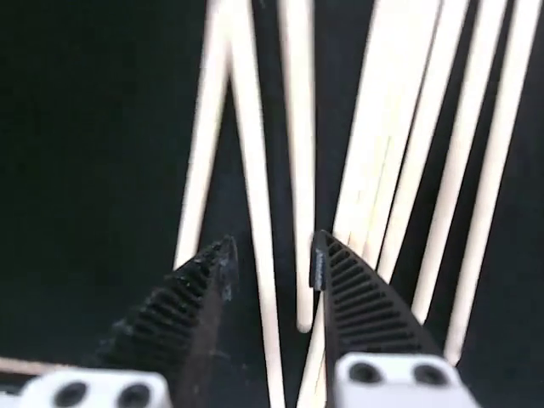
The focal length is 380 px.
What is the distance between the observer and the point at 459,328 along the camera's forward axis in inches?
5.67

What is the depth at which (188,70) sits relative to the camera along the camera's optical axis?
11.0 centimetres

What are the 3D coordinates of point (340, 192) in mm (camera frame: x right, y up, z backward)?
(24, 2, -125)

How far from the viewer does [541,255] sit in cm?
13.5

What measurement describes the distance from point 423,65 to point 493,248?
0.07 meters

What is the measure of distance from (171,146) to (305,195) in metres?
0.04

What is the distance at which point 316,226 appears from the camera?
0.13 m

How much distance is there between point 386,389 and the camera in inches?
2.79

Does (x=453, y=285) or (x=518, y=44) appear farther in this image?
(x=453, y=285)

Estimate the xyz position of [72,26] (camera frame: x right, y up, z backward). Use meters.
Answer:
(-0.053, 0.046, -0.105)

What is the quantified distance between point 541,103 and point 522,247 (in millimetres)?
49

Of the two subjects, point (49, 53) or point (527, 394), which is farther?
point (527, 394)

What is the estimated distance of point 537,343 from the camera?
0.15 m

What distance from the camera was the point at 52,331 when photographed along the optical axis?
0.14 metres

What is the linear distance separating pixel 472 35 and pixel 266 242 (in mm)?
86

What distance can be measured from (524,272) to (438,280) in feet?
0.10

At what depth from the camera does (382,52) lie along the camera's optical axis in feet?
0.36

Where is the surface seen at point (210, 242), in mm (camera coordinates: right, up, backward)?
(-19, -15, -130)

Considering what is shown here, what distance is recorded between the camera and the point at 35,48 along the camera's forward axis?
0.350 ft

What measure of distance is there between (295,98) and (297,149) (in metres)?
0.01

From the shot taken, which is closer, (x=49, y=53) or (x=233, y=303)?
(x=49, y=53)
